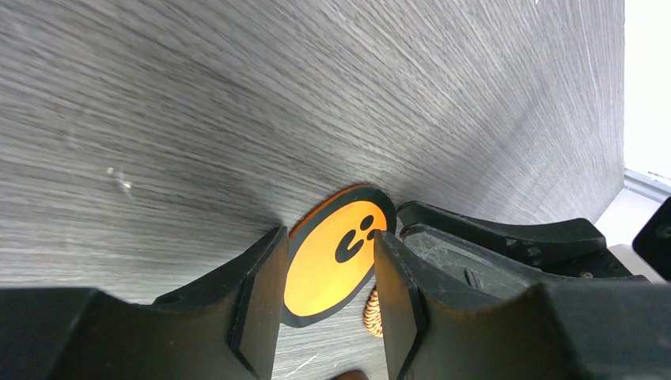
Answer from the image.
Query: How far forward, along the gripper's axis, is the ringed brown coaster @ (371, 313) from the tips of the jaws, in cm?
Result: That'd be 0.6 cm.
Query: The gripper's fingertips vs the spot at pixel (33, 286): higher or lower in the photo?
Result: In the photo, the gripper's fingertips appear higher than the spot at pixel (33, 286).
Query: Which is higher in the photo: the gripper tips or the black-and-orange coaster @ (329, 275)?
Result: The gripper tips are higher in the photo.
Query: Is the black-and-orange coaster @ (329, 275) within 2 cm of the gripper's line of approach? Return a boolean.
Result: False
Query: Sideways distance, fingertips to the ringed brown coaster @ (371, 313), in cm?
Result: For the ringed brown coaster @ (371, 313): 2.8 cm to the right.
